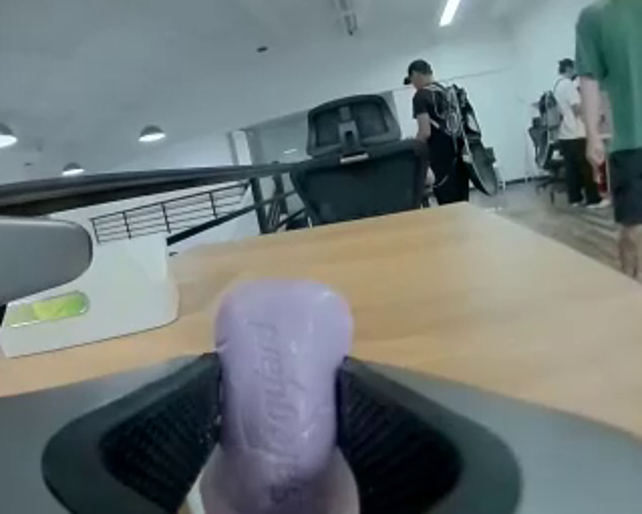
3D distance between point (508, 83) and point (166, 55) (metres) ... 6.05
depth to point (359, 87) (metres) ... 4.94
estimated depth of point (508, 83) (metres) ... 4.47
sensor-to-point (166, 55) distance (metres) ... 4.05
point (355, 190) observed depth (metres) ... 1.16
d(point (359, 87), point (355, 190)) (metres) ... 4.72
